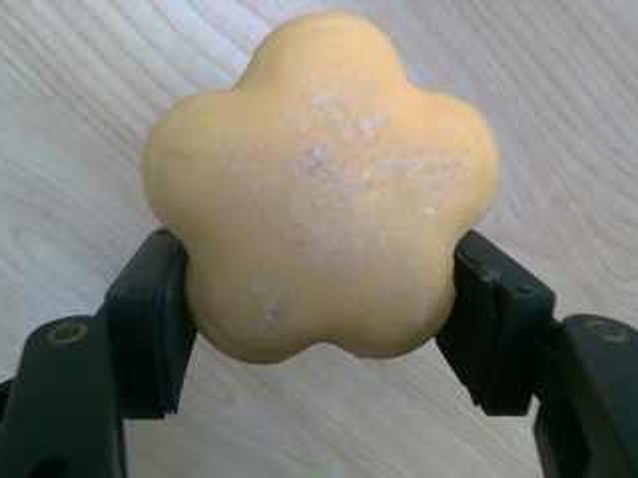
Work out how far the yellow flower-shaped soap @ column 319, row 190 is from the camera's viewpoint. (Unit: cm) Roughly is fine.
7 centimeters
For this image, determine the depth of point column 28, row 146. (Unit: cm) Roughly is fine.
14 centimeters
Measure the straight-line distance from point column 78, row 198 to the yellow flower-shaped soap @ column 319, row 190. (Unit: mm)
117 millimeters
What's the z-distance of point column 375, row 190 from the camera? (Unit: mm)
69 millimeters
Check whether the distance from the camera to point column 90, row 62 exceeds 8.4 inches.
nope
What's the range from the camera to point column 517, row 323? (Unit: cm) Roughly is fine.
7 centimeters
